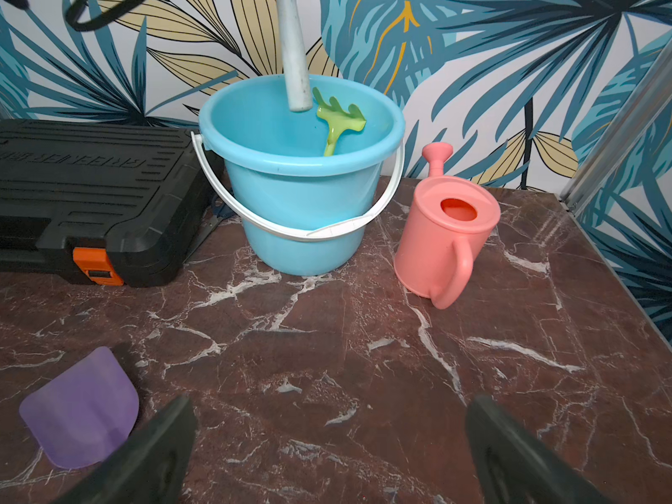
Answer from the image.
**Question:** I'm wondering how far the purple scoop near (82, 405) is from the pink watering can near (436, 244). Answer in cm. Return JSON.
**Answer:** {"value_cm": 38.1}

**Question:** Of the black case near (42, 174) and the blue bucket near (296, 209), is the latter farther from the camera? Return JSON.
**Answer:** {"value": false}

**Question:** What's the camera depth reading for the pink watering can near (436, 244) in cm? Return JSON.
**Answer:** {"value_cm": 32.0}

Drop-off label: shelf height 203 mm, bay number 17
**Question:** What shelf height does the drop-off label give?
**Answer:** 203 mm

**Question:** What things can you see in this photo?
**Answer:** There is a light blue bucket with a green toy rake in it, a pink watering can, a black case with an orange latch, and a flat purple object on a dark marbled surface.

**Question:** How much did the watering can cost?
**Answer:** I can't tell its price from the photo.

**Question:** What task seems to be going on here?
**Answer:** Putting toy garden tools into a bucket

